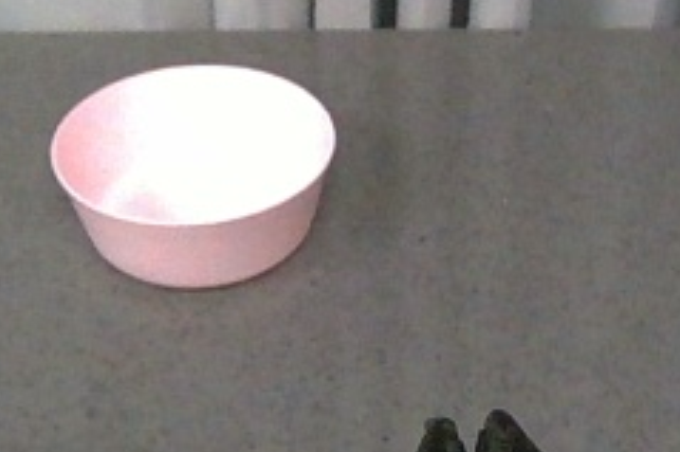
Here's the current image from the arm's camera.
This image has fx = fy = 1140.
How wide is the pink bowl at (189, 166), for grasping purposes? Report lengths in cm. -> 11.1cm
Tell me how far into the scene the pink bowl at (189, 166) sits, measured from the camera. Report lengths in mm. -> 530mm
